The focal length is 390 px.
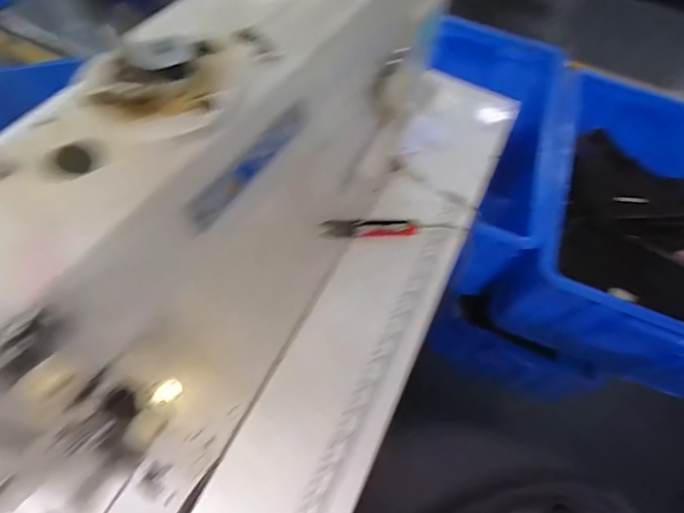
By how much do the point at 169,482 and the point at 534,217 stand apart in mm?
563

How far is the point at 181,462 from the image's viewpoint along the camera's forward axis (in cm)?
30.8

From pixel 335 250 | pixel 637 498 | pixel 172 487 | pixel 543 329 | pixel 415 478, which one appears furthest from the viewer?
pixel 637 498

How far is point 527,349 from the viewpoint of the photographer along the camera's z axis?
782 mm

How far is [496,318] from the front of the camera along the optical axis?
68.7 centimetres

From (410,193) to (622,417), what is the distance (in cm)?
99.4

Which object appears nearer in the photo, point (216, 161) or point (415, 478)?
point (216, 161)

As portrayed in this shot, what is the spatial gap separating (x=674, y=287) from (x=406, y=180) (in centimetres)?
55.2

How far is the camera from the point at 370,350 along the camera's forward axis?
37.4cm

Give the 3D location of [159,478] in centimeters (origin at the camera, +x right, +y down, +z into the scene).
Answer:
(-14.2, 17.3, 30.1)

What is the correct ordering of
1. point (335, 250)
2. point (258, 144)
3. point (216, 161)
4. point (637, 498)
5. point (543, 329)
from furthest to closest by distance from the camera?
point (637, 498) > point (543, 329) > point (335, 250) > point (258, 144) > point (216, 161)

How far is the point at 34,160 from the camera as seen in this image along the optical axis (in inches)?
6.64

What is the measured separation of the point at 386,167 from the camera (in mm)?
462

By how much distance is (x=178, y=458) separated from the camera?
30.9 cm

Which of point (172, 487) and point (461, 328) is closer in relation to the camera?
point (172, 487)

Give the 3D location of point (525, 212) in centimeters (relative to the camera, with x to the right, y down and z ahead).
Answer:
(28.3, -6.7, 59.7)

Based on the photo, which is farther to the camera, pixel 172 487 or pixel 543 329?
pixel 543 329

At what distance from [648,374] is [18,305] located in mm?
778

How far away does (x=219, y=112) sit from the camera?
0.633 ft

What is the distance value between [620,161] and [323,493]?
0.887 meters

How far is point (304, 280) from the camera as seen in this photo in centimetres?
39.8

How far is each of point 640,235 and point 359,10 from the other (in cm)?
65.9

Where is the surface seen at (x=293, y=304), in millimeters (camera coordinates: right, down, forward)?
(-49, 48, 392)
